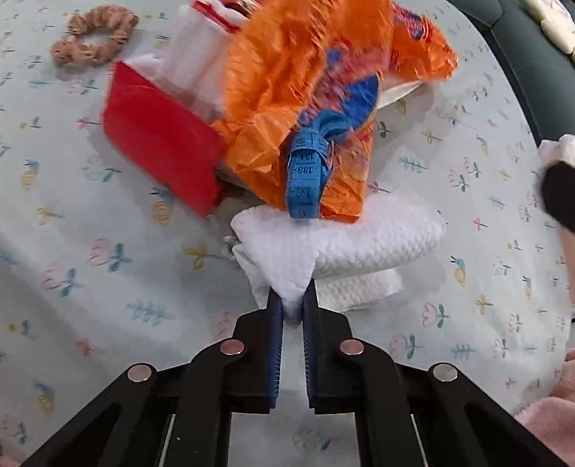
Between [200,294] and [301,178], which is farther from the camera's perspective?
[200,294]

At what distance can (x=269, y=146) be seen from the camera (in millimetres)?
119

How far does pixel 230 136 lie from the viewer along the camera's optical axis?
12.4cm

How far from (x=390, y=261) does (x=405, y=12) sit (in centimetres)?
21.6

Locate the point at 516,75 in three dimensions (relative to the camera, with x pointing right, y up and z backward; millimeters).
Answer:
(658, 435, -590)

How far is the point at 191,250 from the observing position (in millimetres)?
151

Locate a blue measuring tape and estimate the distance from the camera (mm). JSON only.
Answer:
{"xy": [308, 171], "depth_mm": 123}

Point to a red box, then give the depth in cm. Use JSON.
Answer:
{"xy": [163, 137], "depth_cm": 13.4}

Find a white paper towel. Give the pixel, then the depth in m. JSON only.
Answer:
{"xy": [354, 244], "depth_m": 0.138}

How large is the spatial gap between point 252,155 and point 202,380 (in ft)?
0.284

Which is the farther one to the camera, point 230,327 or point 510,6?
point 510,6

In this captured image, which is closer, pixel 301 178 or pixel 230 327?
pixel 301 178

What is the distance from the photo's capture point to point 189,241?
0.499 feet

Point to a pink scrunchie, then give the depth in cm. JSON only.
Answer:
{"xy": [95, 35], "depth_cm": 17.0}

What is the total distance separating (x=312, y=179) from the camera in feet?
0.402

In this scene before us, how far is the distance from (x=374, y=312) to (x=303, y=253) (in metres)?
0.070

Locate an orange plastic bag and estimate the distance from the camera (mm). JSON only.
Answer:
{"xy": [316, 87], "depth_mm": 134}

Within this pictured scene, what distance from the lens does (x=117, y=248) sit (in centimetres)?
14.1

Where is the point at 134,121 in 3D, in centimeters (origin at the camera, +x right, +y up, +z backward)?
(-8.0, 5.7, -13.6)

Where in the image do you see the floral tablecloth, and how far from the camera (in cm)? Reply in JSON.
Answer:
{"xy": [44, 185], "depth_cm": 13.7}

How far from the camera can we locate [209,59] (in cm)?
13.0

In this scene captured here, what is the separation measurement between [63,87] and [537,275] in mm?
427

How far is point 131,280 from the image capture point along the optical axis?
0.139 m
